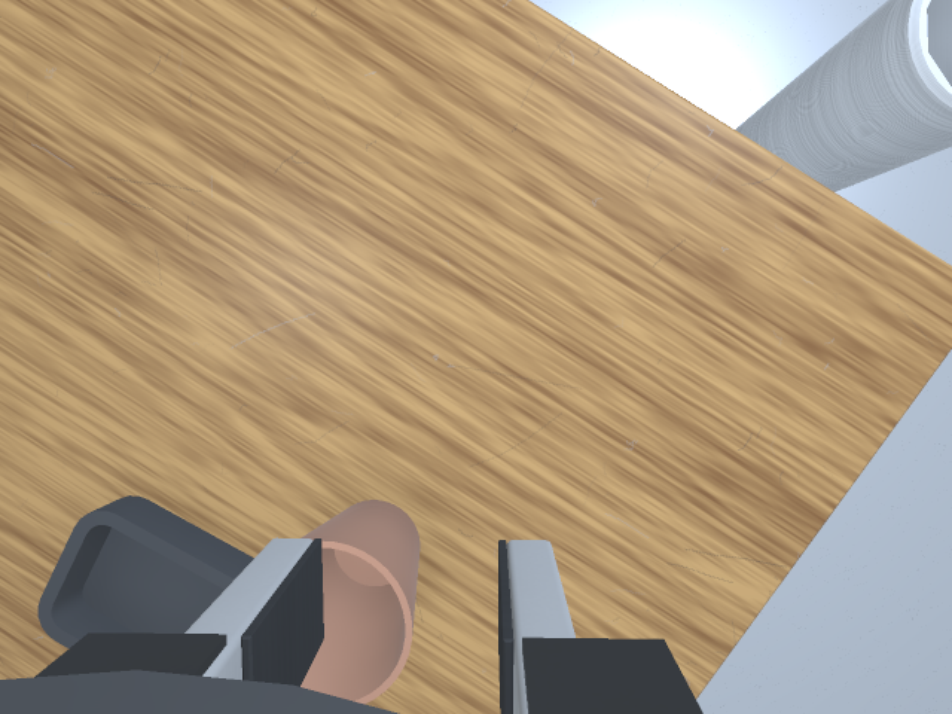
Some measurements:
Question: Is the cup still farther away than 100mm along the line the tool tip is pointing?
[A] Yes
[B] No
Answer: A

Question: wrist camera vertical offset from the gripper axis to the cup
[A] down by 103mm
[B] up by 103mm
Answer: A

Question: What's the left-right separation from the fingertips to the tray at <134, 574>?
[A] right by 190mm
[B] left by 190mm
Answer: B

Question: to point at point <173, 351> how must the gripper move in left right and up down
[A] right by 164mm, then up by 31mm
[B] left by 164mm, then up by 31mm
[C] right by 164mm, then down by 31mm
[D] left by 164mm, then down by 31mm
Answer: B

Question: What's the planar correction from the current tool axis to point <384, 366>?
[A] right by 43mm, then up by 23mm
[B] right by 43mm, then down by 23mm
[C] left by 43mm, then down by 23mm
[D] left by 43mm, then up by 23mm
Answer: D

Question: What lateral correction lines the TCP up with the cup?
[A] left by 51mm
[B] right by 51mm
Answer: A

Question: Which side of the fingers is point <45, 564> on, and how far over?
[A] left by 247mm
[B] right by 247mm
Answer: A

